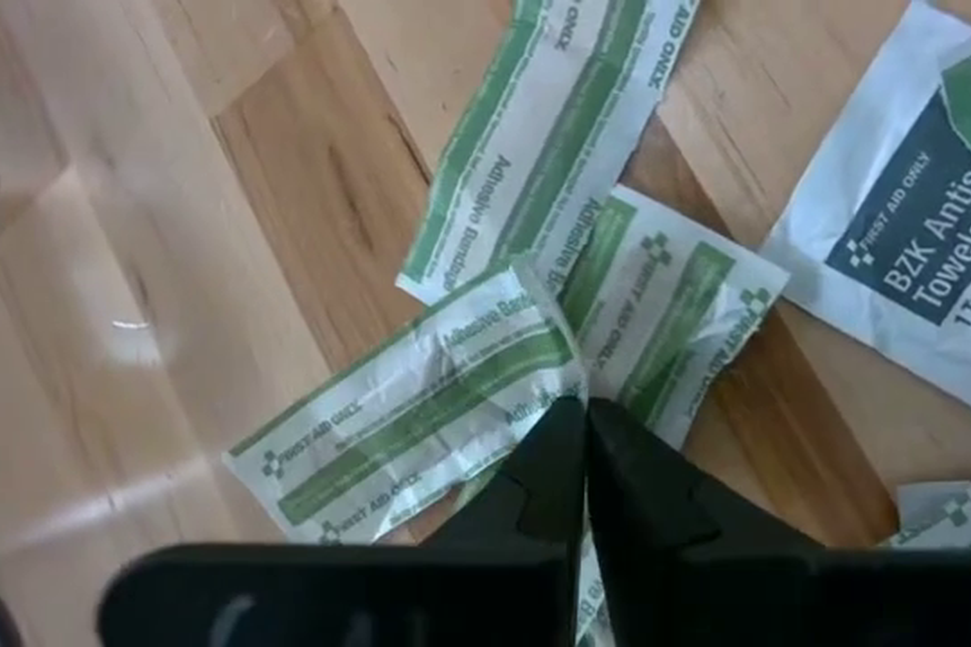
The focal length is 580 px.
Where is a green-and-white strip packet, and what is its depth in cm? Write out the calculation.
Pixel: (403, 412)
Edge pixels: (372, 353), (463, 482)
Apparent size = √((463 - 372)² + (482 - 353)²) = 158 px
True size ≈ 3.3 cm
Depth = focal length · true size / apparent size = 580 · 3.3 / 158 = 12.1 cm
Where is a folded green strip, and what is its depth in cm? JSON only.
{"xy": [669, 301], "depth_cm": 10.3}
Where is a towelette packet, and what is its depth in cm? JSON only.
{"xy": [935, 252], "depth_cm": 9.1}
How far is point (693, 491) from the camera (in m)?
0.069
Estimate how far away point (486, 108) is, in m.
0.115
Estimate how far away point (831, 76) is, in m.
0.096
